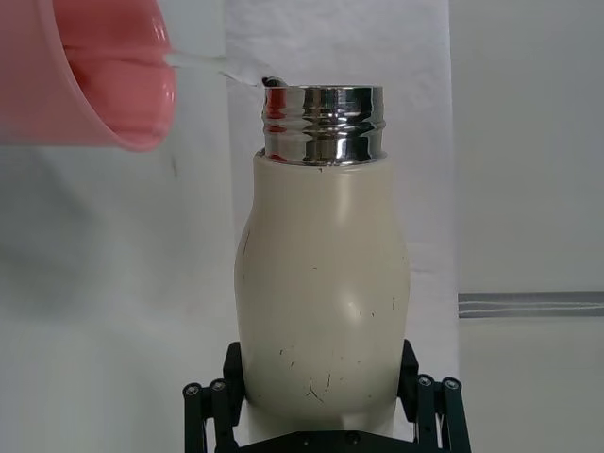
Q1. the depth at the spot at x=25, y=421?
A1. 170 mm

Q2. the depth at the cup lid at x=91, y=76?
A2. 148 mm

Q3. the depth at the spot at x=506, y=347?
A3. 732 mm

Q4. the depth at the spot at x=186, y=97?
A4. 355 mm

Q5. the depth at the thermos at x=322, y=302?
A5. 121 mm

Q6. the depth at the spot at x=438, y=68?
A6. 509 mm

